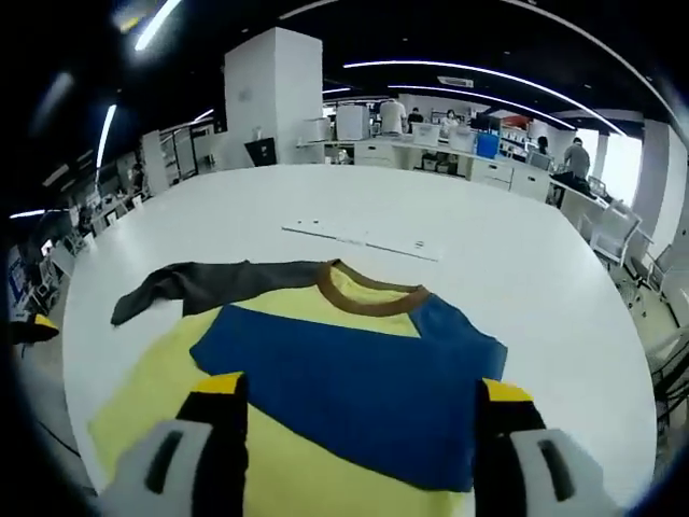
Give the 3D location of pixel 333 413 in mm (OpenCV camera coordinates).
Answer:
(-18, 109, 155)

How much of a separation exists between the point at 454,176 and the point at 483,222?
4240 mm

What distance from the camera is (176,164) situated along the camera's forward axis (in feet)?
12.774

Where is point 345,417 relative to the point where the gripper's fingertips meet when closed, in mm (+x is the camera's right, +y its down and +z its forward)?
(-20, 56, 25)

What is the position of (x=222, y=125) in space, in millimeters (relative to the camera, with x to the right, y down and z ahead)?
(-1912, -2135, 2291)

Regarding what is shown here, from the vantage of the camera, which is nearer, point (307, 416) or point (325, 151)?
point (307, 416)

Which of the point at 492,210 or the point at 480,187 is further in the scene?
the point at 480,187

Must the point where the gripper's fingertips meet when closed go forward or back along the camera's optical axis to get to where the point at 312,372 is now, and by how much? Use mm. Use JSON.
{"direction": "forward", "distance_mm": 57}

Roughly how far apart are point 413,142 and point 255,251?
2.122 metres

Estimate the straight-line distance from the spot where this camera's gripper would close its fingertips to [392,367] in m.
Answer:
0.068

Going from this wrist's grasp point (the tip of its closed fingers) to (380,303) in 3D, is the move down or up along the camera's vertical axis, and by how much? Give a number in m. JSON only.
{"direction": "up", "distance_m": 0.024}

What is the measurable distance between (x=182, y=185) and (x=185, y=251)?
1.264m

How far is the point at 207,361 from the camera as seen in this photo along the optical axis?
18.4 cm

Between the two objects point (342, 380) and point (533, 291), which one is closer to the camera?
point (342, 380)

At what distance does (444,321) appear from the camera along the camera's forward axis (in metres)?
0.227

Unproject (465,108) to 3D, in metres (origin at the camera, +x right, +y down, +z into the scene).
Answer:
(3.016, -4.604, 4.462)

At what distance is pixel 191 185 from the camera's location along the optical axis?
1.037 meters

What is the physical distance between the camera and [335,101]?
497.3 cm

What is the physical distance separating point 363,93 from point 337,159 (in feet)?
13.783

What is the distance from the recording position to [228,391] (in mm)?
80

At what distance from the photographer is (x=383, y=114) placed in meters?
3.401

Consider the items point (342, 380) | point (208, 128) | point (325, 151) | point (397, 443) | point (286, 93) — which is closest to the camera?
point (397, 443)

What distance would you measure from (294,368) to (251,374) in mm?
42

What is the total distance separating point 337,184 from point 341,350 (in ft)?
1.895

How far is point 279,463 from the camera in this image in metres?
0.119

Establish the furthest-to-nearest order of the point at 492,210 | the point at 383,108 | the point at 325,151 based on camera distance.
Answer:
1. the point at 383,108
2. the point at 325,151
3. the point at 492,210

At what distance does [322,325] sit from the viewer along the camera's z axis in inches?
8.96
